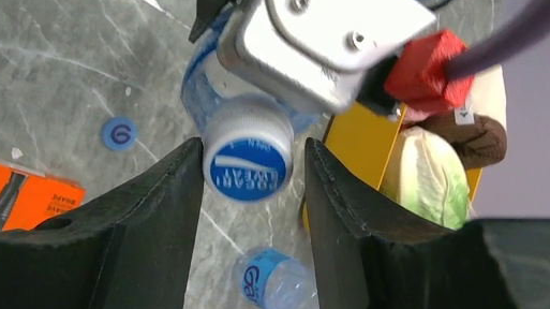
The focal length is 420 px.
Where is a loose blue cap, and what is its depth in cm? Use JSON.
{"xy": [118, 134], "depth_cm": 39.7}
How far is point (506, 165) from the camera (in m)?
0.69
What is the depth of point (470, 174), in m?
0.58
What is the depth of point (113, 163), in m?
0.40
